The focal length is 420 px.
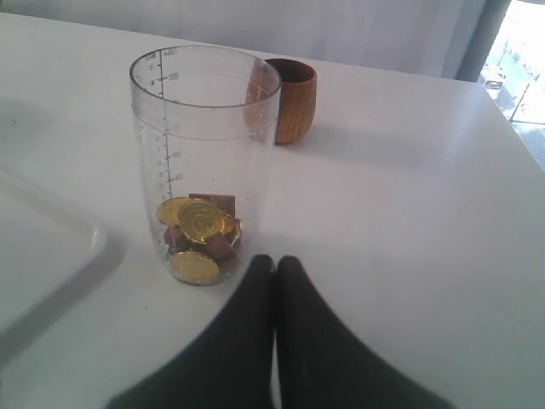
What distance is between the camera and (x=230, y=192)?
0.836 feet

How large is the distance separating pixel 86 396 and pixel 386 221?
279 millimetres

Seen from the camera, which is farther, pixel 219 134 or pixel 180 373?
pixel 219 134

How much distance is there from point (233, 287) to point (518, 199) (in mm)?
325

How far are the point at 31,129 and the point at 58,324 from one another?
26.2 centimetres

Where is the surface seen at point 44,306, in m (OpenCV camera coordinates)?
(-0.153, 0.081, 0.287)

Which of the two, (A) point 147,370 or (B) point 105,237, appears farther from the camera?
(B) point 105,237

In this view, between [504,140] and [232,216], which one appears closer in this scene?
[232,216]

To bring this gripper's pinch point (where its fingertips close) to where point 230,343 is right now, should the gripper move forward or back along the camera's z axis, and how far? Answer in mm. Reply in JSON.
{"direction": "back", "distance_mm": 46}

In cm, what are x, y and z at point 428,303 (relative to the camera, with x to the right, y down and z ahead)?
(12.1, 9.0, 32.6)

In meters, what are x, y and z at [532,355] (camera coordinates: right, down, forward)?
(0.185, 0.120, 0.299)

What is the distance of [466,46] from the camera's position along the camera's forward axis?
74.8 cm

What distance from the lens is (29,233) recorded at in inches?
13.33

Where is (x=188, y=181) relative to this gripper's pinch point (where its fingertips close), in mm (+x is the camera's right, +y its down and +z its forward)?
(-50, -37, 123)

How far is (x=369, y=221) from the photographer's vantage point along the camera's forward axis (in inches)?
15.60

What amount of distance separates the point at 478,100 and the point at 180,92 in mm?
534

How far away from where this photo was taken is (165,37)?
2.356 ft

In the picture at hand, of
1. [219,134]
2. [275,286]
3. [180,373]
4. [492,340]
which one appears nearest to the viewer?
[180,373]

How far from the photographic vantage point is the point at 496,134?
0.565m

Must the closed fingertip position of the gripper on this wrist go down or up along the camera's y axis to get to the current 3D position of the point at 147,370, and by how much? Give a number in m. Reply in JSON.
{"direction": "down", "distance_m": 0.080}

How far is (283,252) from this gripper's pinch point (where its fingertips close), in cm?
23.3

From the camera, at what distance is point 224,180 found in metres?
0.247

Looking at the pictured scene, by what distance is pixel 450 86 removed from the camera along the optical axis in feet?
2.234

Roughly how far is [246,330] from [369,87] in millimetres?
615

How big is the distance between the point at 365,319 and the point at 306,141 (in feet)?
0.805

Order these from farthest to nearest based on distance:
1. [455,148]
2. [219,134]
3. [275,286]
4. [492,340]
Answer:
1. [455,148]
2. [492,340]
3. [219,134]
4. [275,286]

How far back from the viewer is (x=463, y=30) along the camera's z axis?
71.3 cm
